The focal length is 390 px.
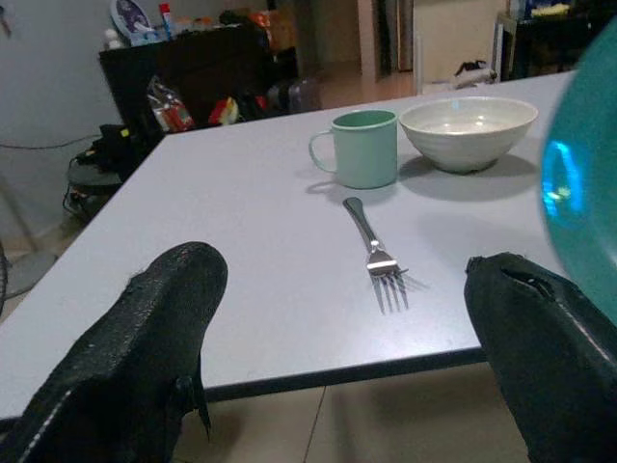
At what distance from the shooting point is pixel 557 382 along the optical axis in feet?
0.219

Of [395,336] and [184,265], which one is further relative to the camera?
[395,336]

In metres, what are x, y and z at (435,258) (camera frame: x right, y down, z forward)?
(0.103, 0.019, 0.323)

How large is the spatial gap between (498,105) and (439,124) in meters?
0.075

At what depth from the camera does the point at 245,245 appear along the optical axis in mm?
388

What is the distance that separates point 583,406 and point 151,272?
0.266ft

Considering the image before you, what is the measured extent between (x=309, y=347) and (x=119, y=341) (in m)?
0.214

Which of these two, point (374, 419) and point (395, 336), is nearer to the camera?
point (395, 336)

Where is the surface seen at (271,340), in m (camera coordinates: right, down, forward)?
(-0.028, 0.074, 0.275)

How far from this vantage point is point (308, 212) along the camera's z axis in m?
0.427

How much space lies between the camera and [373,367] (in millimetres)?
240

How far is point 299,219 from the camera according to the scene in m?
0.415

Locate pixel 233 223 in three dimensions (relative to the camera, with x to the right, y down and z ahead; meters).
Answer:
(-0.086, -0.013, 0.431)

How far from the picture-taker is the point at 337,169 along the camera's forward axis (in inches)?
18.08

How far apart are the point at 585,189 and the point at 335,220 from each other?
0.782ft

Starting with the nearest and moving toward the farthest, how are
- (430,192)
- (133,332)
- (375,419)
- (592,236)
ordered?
(133,332), (592,236), (430,192), (375,419)

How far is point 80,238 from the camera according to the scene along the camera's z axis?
453mm

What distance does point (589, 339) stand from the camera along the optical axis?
6.2cm

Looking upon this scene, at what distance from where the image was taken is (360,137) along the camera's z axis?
41.9cm

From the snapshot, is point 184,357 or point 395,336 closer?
point 184,357

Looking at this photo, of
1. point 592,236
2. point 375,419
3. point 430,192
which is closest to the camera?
point 592,236

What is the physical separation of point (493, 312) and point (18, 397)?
1.003 feet

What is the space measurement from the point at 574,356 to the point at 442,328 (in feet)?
0.672
